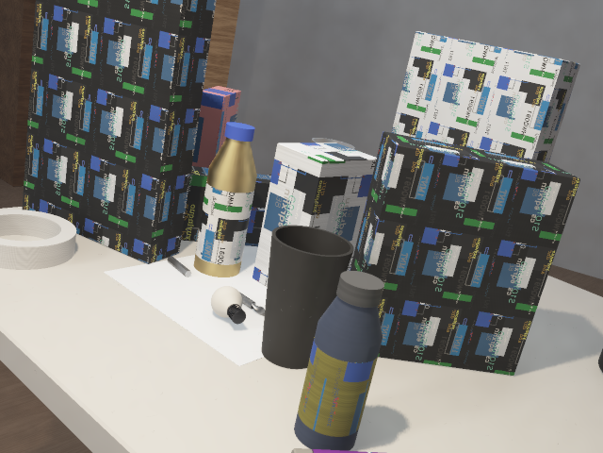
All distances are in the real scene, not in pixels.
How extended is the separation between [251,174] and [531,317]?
309 millimetres

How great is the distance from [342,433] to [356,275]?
110 millimetres

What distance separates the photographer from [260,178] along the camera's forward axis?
0.79 m

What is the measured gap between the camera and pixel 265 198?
2.568 feet

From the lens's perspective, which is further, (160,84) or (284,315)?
(160,84)

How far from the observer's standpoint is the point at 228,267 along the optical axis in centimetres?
69.0

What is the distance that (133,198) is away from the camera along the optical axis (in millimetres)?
677

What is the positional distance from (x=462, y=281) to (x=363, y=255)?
0.299 feet

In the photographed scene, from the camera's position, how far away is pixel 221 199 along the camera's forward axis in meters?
0.66

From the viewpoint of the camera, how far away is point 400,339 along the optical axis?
585 millimetres

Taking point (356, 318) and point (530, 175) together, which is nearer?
point (356, 318)

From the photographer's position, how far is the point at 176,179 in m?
0.68

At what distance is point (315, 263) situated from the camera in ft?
1.64

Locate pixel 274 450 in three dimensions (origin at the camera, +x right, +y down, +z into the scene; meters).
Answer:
(-0.018, 0.153, 0.436)

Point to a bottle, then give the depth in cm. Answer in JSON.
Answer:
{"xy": [341, 365], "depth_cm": 42.2}

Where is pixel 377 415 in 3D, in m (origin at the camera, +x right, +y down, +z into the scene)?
(0.059, 0.148, 0.500)

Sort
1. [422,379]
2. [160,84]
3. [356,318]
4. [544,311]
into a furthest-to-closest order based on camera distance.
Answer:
1. [544,311]
2. [160,84]
3. [422,379]
4. [356,318]

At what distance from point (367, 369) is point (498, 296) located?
0.20 m
